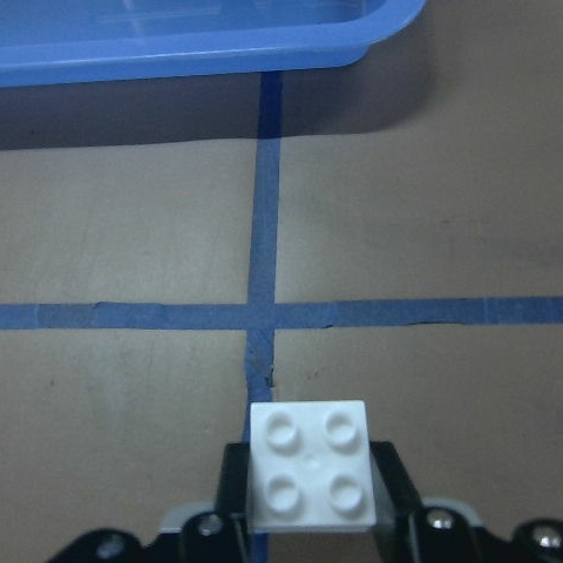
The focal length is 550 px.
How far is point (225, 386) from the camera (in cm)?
18.4
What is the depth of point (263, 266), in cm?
20.4
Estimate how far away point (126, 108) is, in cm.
25.0
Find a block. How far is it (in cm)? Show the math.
Position in the image: (311, 486)
Endpoints: (312, 402), (312, 530)
Size in the image = 530 − 402 = 128 px
Actual size ≈ 3.2 cm
Distance from the camera = focal length × actual size ÷ size in the image = 550 × 3.2 ÷ 128 = 13.8 cm
